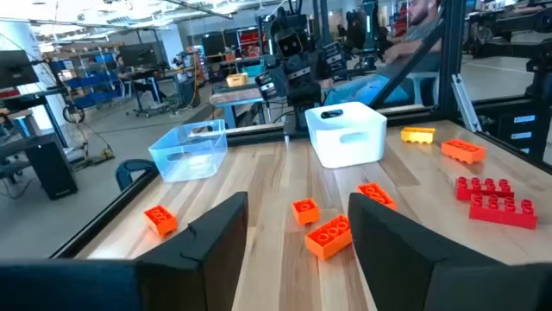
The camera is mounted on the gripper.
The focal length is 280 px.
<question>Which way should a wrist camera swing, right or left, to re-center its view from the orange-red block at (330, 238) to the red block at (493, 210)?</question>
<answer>right</answer>
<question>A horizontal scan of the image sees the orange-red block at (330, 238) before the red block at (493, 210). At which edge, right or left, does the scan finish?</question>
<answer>right</answer>
